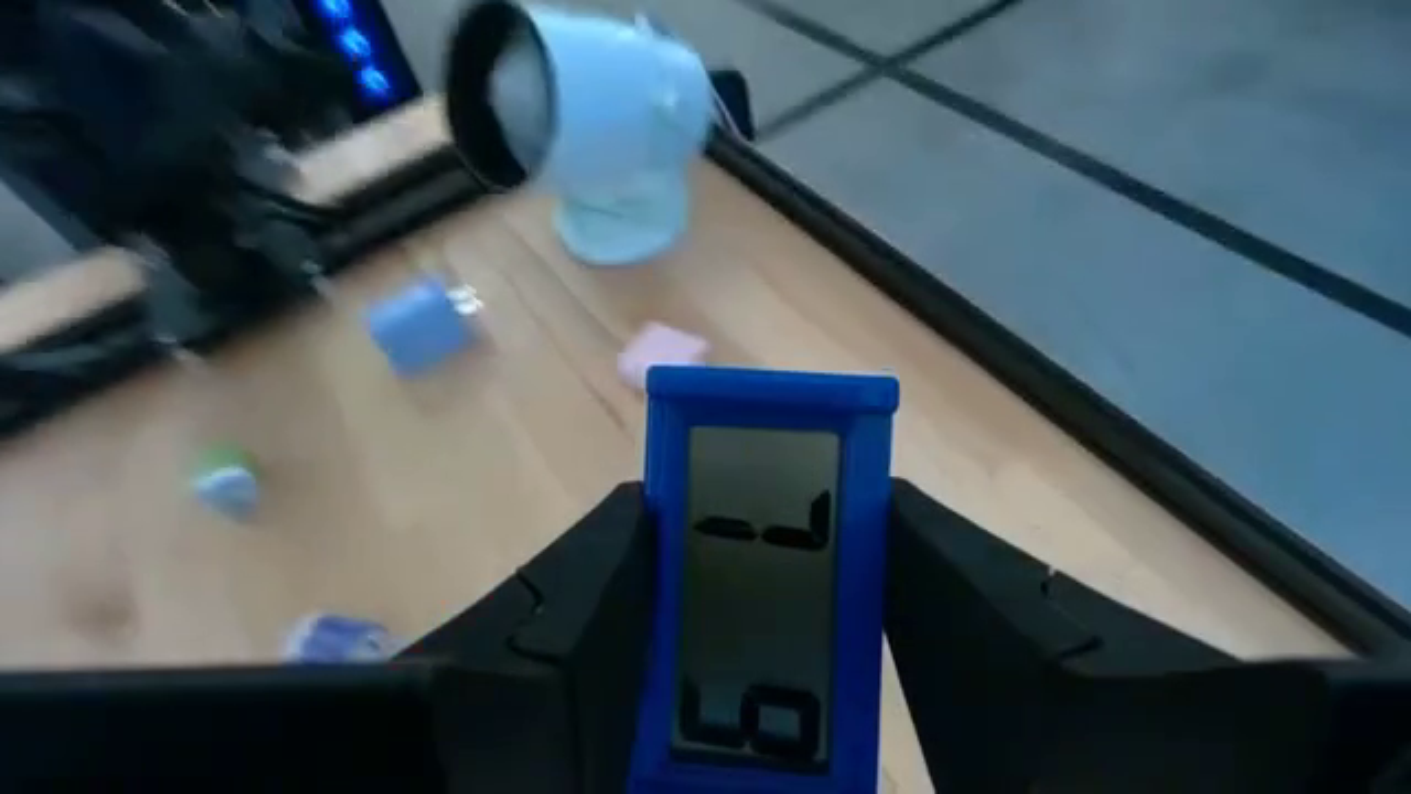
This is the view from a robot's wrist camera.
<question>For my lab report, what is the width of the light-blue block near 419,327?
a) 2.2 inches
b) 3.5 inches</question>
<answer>a</answer>
